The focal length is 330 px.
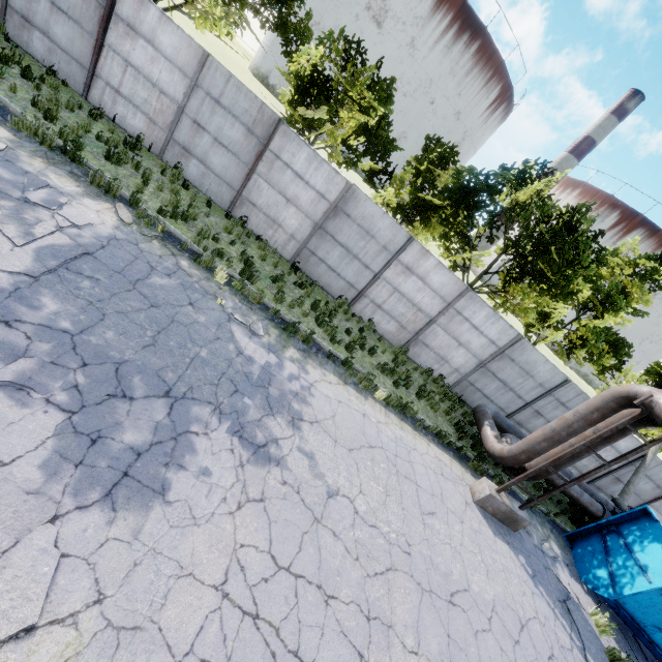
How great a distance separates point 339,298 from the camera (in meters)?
13.2

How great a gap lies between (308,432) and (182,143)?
10.8 metres

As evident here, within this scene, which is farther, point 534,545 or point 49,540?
point 534,545

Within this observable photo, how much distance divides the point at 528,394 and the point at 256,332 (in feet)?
39.6

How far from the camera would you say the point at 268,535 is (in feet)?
16.6

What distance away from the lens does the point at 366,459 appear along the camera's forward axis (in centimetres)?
778

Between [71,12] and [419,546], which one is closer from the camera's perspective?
[419,546]

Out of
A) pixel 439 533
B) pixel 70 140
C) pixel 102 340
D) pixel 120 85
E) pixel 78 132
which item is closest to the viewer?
pixel 102 340

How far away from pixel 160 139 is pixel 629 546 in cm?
2000

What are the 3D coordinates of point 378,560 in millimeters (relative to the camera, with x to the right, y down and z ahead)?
(859, 4183, 6043)

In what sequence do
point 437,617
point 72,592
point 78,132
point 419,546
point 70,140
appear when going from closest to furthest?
point 72,592 < point 437,617 < point 419,546 < point 70,140 < point 78,132

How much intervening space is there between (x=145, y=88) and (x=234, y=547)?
44.2 feet

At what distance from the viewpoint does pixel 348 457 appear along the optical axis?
292 inches

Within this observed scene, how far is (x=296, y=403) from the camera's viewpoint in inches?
297

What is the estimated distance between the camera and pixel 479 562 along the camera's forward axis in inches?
309

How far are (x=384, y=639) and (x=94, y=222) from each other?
380 inches

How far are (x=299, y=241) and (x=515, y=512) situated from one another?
1110cm

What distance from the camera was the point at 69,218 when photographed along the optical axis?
6.89m

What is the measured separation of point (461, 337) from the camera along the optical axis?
13.4 m

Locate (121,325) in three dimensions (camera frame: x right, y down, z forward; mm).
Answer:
(-3770, -102, 5957)

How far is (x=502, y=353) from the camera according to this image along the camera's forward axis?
43.7 feet

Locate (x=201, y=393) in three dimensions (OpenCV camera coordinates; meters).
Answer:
(-2.37, 1.14, 6.05)
